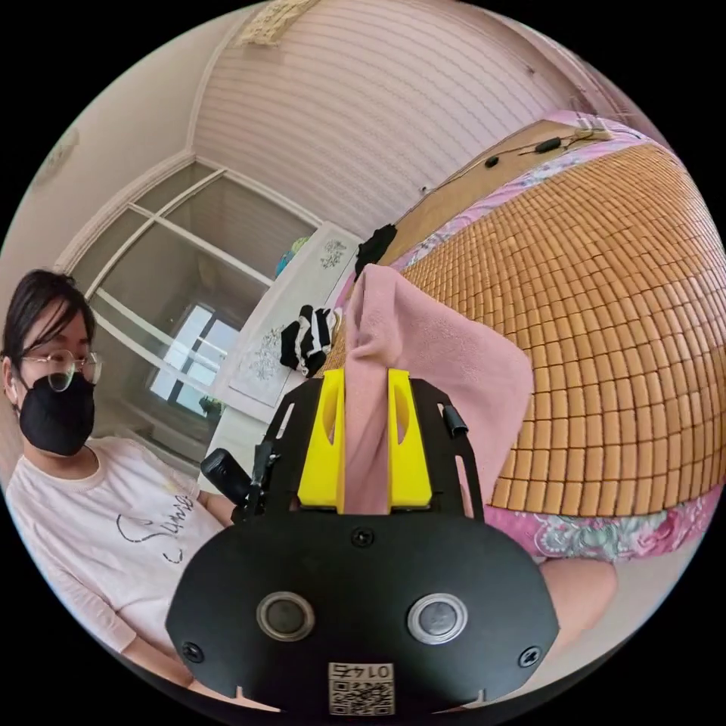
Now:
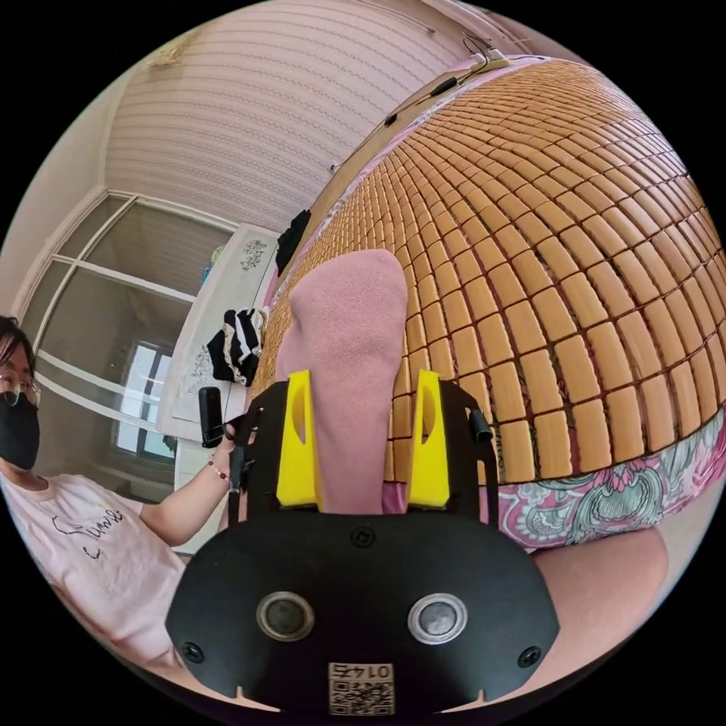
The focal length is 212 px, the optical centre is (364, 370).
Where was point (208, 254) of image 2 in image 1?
[287, 241]
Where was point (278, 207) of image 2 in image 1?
[364, 214]
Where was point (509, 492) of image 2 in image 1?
[542, 518]
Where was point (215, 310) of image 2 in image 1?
[290, 299]
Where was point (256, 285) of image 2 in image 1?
[332, 284]
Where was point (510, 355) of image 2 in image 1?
[564, 446]
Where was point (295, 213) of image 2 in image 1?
[380, 224]
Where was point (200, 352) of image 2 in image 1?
[268, 334]
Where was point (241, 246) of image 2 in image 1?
[323, 243]
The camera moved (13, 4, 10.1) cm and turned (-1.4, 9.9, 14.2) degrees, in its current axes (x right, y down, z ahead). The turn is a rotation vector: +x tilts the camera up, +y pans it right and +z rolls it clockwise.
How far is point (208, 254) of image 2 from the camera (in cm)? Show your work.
In image 1: (287, 241)
Lens distortion: too large to triangulate
Depth by eye ≈ 162.0 cm
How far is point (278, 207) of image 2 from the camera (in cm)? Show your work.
In image 1: (364, 214)
Lens distortion: too large to triangulate
Depth by eye ≈ 149.2 cm
